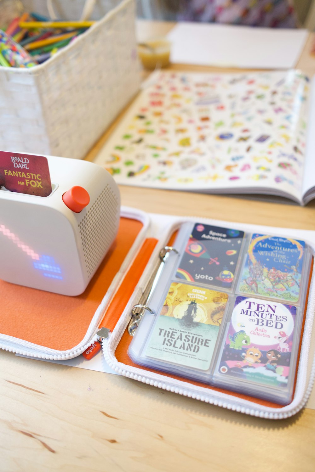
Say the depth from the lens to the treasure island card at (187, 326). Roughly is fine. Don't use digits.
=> Forty-five centimetres
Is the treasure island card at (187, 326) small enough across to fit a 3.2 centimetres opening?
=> No
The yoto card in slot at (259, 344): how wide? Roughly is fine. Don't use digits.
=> Five centimetres
